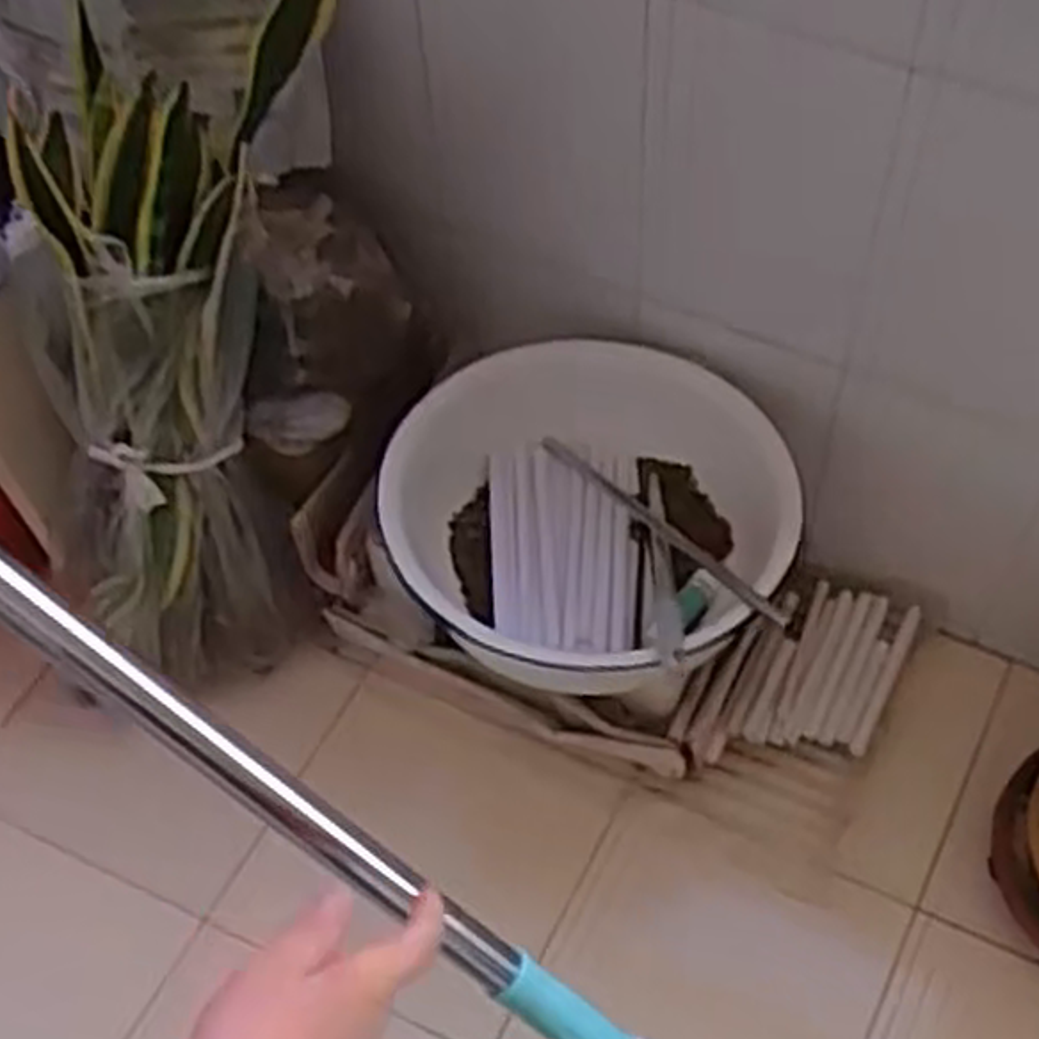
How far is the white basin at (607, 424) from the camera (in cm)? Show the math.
Endpoints: (375, 511), (805, 511)
Actual span ≈ 37.3 cm
Span in the image = 805 − 375 = 430 px
Focal length ≈ 1350 px
Depth = focal length × actual span ÷ span in the image = 1350 × 37.3 ÷ 430 = 117.1 cm
